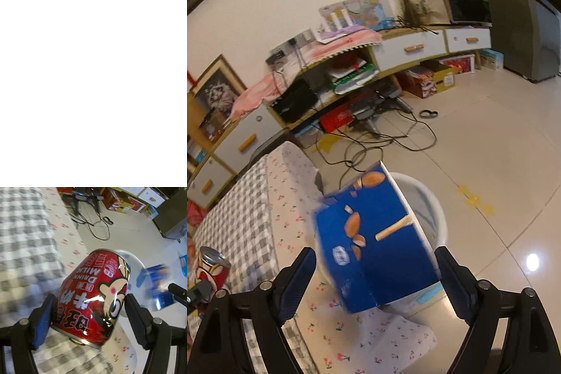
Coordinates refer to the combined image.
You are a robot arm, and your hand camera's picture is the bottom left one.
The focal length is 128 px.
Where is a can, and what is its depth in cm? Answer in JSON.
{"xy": [93, 297], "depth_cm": 8.8}
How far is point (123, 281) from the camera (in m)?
0.10
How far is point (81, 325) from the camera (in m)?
0.08
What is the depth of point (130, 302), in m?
0.09
